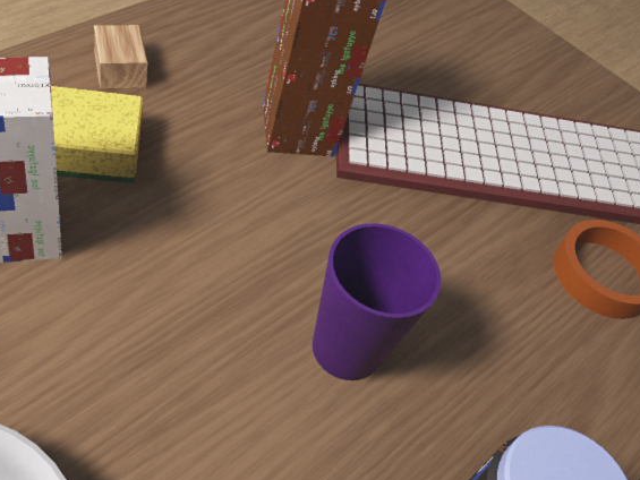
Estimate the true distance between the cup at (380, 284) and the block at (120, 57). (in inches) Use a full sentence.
distance from the cup at (380, 284) to the block at (120, 57) is roughly 13.3 inches
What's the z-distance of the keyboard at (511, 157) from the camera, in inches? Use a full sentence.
From the viewpoint of this photo, the keyboard at (511, 157) is 30.6 inches away.
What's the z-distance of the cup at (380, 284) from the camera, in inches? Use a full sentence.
The distance from the camera to the cup at (380, 284) is 23.4 inches.
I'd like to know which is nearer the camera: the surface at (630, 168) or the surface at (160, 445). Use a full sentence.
Between the surface at (630, 168) and the surface at (160, 445), the one more in the foreground is the surface at (160, 445).
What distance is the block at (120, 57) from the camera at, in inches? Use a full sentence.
In this image, the depth of the block at (120, 57) is roughly 28.4 inches.
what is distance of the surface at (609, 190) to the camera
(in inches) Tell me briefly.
The depth of the surface at (609, 190) is 30.6 inches.
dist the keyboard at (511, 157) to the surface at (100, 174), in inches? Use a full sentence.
The distance of the keyboard at (511, 157) from the surface at (100, 174) is about 15.6 inches.
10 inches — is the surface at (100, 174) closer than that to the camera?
no
